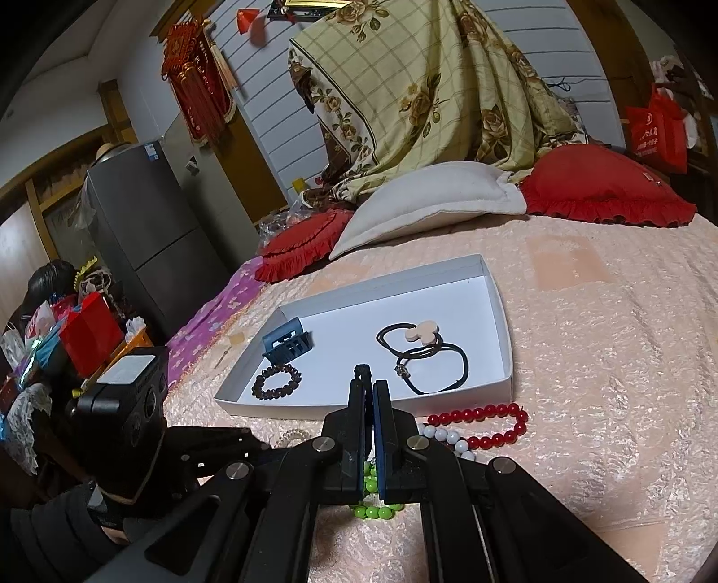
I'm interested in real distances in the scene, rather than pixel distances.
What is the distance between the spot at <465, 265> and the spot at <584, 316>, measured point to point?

17.0 centimeters.

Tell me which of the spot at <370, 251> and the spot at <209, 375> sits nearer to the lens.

The spot at <209, 375>.

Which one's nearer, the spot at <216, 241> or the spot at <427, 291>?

The spot at <427, 291>.

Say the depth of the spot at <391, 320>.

34.3 centimeters.

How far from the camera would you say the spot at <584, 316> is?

20.5 centimeters.

